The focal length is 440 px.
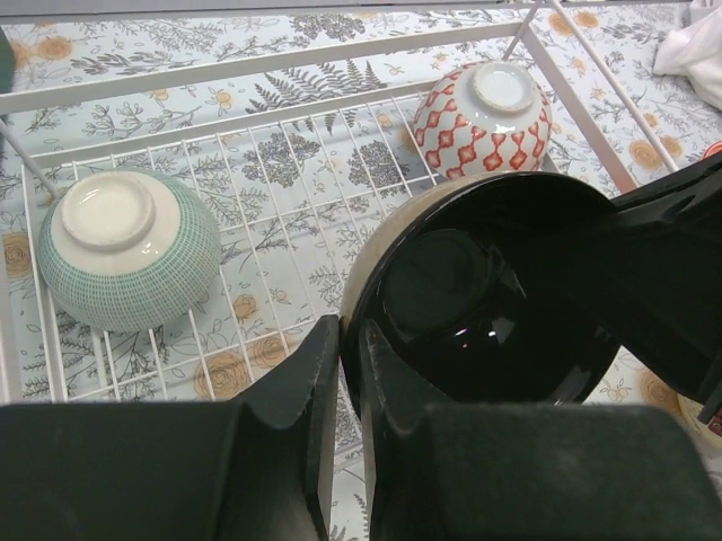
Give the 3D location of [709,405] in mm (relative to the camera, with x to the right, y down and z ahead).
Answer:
(102, 38, 125)

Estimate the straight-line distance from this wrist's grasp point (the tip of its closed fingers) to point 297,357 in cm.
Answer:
4.6

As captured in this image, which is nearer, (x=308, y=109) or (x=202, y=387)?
(x=202, y=387)

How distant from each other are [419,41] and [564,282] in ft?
0.833

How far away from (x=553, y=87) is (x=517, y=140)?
0.216 feet

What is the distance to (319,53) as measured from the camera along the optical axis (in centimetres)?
31.6

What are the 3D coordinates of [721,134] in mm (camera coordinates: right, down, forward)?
(438, -166, 518)

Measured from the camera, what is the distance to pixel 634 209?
0.137 meters

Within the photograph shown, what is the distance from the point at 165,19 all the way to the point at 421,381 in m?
0.493

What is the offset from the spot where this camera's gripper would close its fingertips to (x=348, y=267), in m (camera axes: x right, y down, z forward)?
(-0.002, -0.024, 0.221)

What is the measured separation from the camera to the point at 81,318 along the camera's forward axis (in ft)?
0.865

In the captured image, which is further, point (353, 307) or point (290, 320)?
point (290, 320)

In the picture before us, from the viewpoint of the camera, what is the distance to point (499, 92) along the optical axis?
0.330m

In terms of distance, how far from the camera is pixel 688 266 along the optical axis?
124 millimetres

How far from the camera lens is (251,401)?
0.079 m

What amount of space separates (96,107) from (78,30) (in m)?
0.096

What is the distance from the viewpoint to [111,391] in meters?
0.303

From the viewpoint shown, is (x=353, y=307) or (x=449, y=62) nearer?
(x=353, y=307)

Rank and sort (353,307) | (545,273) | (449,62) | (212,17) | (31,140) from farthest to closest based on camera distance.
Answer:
1. (449,62)
2. (212,17)
3. (31,140)
4. (545,273)
5. (353,307)

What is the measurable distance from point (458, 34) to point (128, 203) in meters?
0.281

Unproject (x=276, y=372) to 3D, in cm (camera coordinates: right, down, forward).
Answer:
(-1.6, 2.1, 9.6)

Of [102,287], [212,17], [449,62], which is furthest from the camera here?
[449,62]

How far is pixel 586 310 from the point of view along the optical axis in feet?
0.551

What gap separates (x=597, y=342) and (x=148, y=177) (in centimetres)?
26.1

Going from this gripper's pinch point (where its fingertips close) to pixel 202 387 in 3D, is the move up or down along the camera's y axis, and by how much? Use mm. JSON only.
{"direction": "down", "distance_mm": 62}

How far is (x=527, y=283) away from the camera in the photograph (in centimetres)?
18.5

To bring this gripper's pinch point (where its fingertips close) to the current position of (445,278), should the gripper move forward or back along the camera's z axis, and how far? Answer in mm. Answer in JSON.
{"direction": "forward", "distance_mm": 40}
